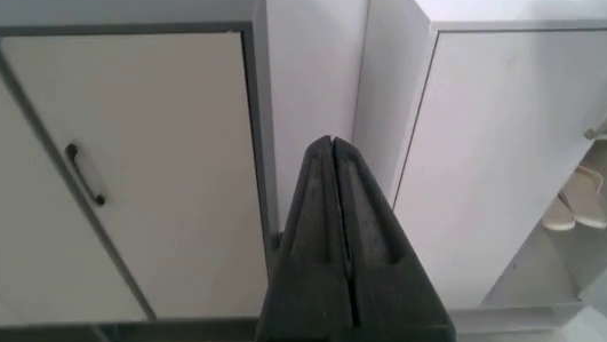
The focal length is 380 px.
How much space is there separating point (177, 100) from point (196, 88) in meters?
0.030

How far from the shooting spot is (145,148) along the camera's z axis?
50.5cm

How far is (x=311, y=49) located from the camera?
2.541 ft

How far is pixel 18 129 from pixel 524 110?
0.659 metres

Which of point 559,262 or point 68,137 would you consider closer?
point 68,137

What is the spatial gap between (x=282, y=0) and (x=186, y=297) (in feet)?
2.126

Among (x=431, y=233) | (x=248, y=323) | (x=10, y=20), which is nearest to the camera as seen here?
(x=10, y=20)

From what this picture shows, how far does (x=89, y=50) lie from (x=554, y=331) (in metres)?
1.329

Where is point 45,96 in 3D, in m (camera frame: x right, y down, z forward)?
(-0.316, -0.091, 0.449)

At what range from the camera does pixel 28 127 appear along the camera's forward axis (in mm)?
481

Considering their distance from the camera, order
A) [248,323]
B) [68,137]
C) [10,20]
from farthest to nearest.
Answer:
[248,323] → [68,137] → [10,20]

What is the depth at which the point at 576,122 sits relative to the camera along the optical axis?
0.507 meters

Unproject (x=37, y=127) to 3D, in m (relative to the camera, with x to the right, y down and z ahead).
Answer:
(-0.349, -0.057, 0.481)

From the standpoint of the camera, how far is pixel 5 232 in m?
0.646

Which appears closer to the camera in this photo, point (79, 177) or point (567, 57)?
point (567, 57)

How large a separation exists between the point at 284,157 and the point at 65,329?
74.2 cm

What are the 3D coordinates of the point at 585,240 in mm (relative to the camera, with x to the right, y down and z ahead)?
(720, 178, 956)

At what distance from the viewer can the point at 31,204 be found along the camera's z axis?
1.936ft

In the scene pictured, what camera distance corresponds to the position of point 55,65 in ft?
1.375

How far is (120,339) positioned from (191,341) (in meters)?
0.198

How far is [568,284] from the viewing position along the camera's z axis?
1.011 meters

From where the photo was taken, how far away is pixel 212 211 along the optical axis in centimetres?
59.8

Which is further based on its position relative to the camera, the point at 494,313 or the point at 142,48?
the point at 494,313
